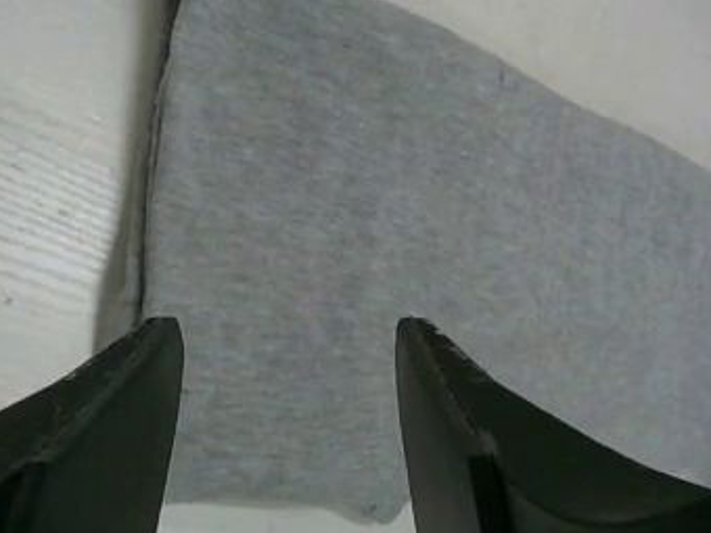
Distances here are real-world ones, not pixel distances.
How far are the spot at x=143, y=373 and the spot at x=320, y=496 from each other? Looks like 0.154 metres.
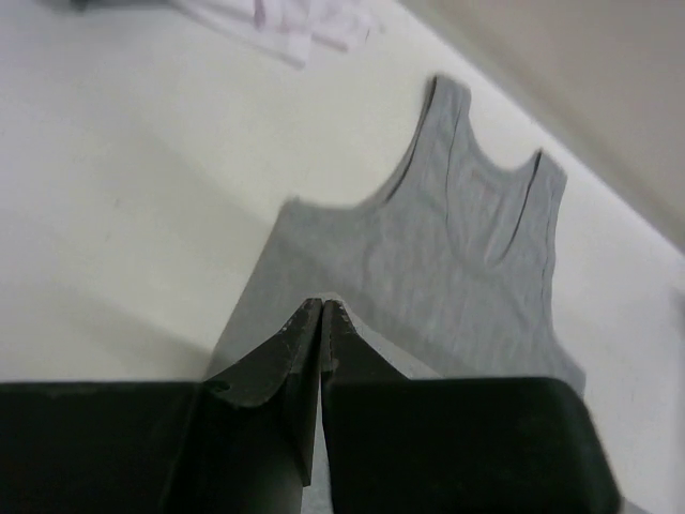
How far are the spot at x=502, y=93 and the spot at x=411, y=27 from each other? Looks like 0.135 metres.
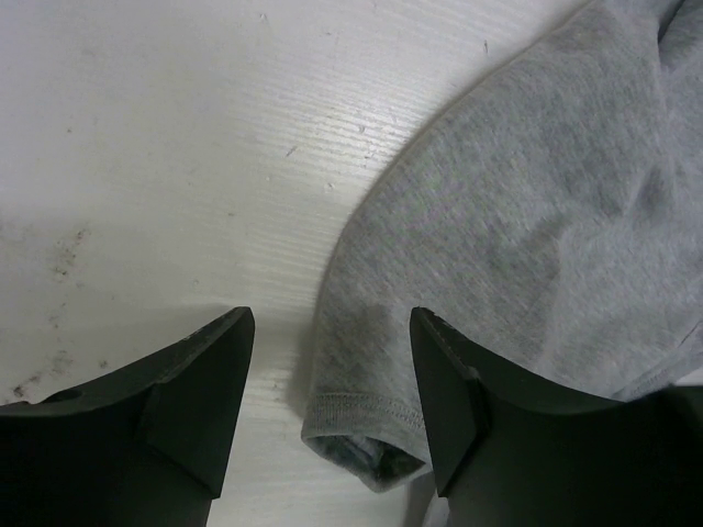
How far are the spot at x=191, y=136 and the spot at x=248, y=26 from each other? Looks like 0.043 metres.
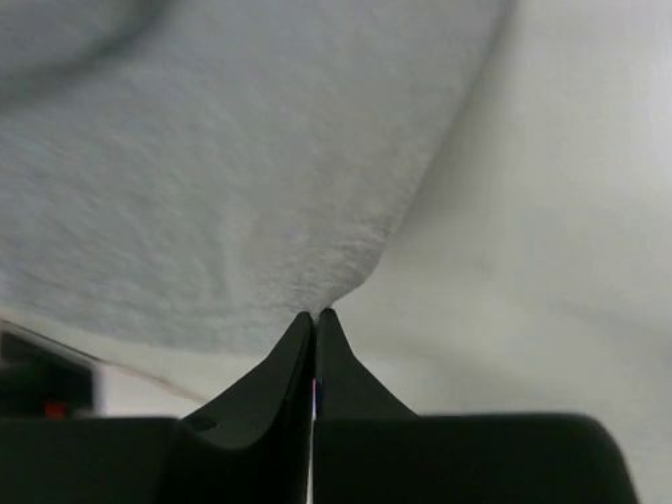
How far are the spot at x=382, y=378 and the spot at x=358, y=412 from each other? Looks like 0.192 metres.
